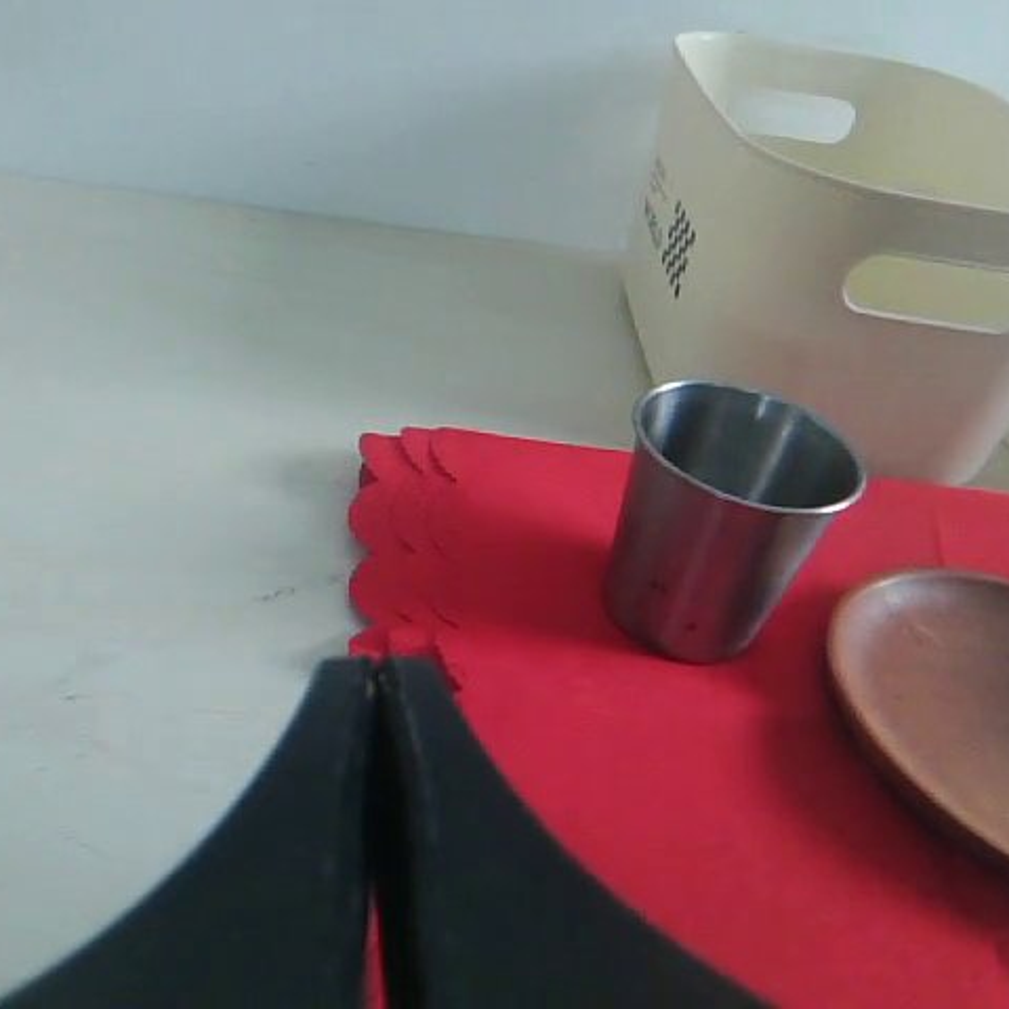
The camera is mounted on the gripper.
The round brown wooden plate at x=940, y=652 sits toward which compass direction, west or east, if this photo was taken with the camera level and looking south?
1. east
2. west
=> 2
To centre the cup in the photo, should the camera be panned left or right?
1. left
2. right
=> 2
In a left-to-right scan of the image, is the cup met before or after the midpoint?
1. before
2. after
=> 2
